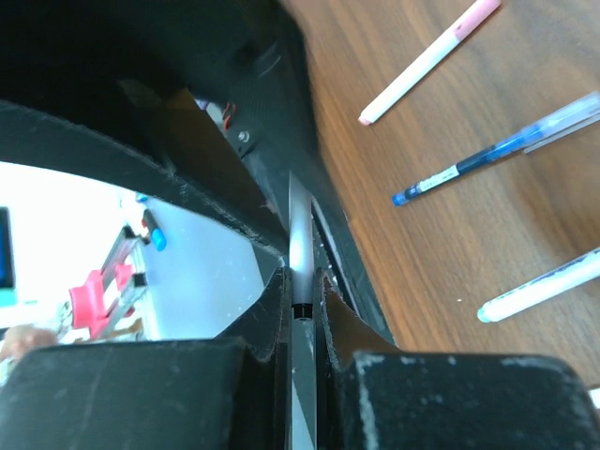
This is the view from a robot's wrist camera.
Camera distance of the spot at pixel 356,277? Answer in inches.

13.2 inches

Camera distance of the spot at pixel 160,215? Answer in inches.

26.5 inches

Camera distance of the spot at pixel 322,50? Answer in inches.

13.9 inches

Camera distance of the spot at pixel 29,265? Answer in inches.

80.3 inches

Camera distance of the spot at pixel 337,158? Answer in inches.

13.5 inches

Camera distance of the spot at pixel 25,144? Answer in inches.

3.5 inches

